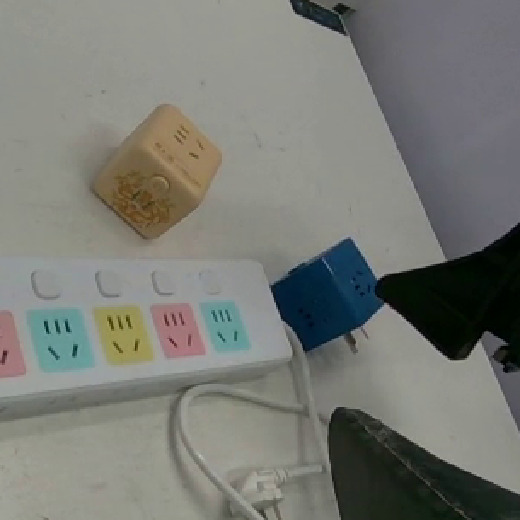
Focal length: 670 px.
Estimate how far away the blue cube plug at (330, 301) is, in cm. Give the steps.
Physical span ≈ 6.0 cm
Opposite edges: (308, 262), (349, 333)
Span in pixels = √((349 - 308)² + (333 - 262)²) = 82 px
Distance from the camera = focal length × physical span / span in pixels = 670 × 6.0 / 82 = 49.0 cm
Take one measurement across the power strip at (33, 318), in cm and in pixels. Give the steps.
Physical span ≈ 8.1 cm
Opposite edges: (33, 260), (33, 413)
Span in pixels = 413 - 260 = 153 px
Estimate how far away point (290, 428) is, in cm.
48.5
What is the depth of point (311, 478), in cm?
48.1
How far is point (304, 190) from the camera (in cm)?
62.0
